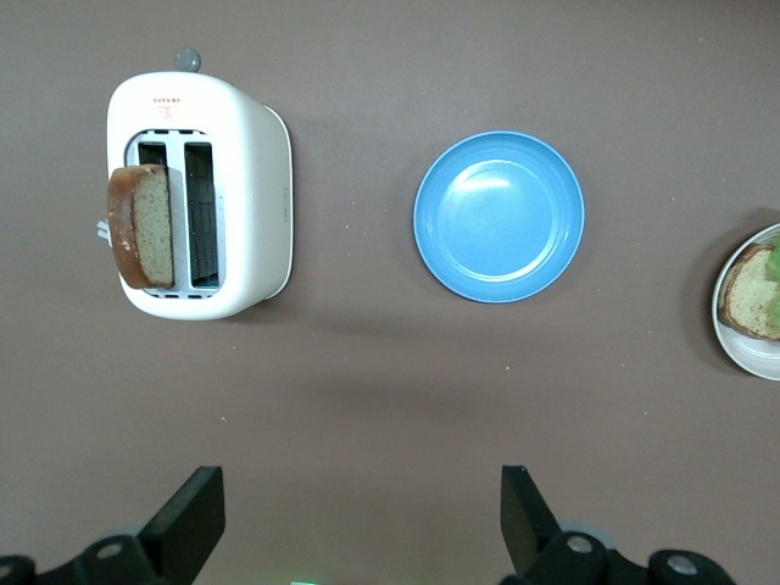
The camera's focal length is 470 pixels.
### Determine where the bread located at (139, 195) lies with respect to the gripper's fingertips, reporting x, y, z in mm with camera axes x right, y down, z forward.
(-193, -144, 211)

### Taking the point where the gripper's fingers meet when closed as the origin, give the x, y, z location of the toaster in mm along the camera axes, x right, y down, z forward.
(-140, -197, 246)

